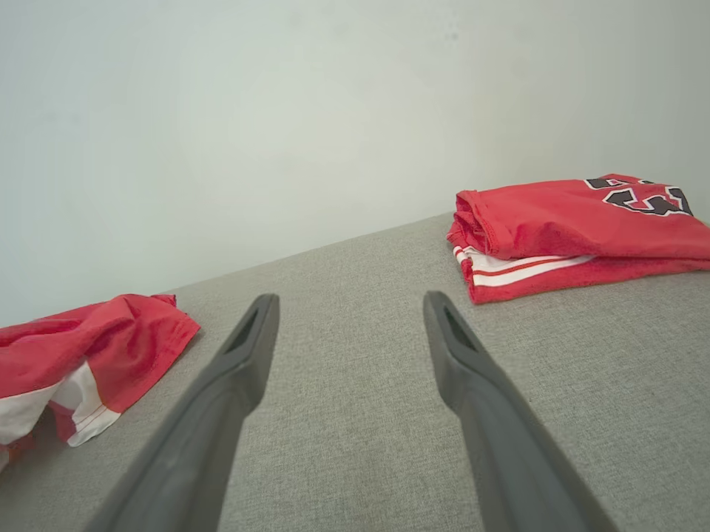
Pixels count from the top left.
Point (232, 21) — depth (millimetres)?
522 millimetres.
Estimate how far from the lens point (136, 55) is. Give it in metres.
0.530 metres.
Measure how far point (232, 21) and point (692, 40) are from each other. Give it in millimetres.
705 millimetres.
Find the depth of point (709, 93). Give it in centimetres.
58.2 centimetres.
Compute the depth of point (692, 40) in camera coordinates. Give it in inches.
21.7 inches.
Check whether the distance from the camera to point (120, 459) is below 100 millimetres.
No.
